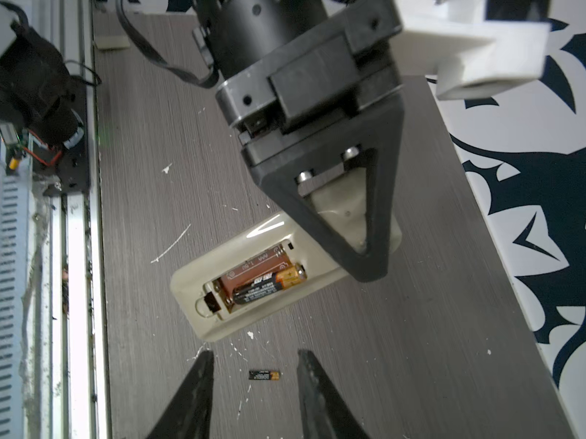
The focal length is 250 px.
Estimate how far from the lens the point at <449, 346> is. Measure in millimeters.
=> The point at <449, 346> sits about 458 mm away.
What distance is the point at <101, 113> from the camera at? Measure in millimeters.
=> 376 mm, roughly.
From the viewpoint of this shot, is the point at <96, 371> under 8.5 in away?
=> no
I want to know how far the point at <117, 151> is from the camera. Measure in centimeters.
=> Depth: 37 cm.
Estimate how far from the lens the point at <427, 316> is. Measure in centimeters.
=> About 46 cm.
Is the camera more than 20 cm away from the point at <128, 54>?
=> yes
